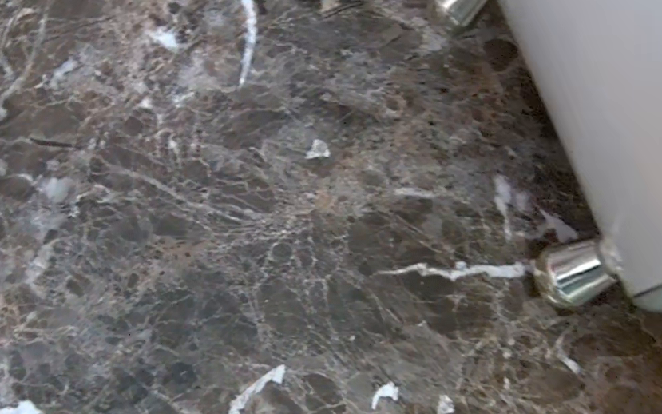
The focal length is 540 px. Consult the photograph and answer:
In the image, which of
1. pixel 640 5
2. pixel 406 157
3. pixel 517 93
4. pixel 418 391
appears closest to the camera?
pixel 640 5

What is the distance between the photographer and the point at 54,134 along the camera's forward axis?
0.723ft

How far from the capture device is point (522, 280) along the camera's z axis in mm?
244

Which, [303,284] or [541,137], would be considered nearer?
[303,284]

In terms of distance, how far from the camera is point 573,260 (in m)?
0.227

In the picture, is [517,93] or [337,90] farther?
[517,93]

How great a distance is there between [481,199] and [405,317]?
6.4 centimetres

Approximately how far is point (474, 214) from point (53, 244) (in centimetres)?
17.9

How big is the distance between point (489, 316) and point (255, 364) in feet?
0.333

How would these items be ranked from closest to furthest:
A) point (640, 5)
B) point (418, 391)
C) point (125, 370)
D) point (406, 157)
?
point (640, 5) → point (125, 370) → point (418, 391) → point (406, 157)

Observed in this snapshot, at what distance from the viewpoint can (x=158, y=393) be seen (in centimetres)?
19.2

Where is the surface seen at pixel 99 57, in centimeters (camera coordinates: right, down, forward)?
(-10.3, -5.9, 23.8)

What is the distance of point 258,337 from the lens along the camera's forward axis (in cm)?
20.8

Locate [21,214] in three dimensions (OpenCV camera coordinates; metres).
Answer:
(-0.126, 0.003, 0.205)

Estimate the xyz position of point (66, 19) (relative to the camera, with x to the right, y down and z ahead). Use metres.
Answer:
(-0.118, -0.076, 0.241)

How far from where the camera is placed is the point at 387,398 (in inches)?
8.31

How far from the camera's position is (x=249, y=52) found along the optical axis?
25.5cm

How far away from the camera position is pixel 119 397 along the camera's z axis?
188 mm

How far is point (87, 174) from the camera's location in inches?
8.55

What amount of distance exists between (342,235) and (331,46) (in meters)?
0.086

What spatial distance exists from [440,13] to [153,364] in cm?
20.3

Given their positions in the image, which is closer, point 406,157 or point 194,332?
point 194,332

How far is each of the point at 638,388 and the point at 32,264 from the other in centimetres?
25.5
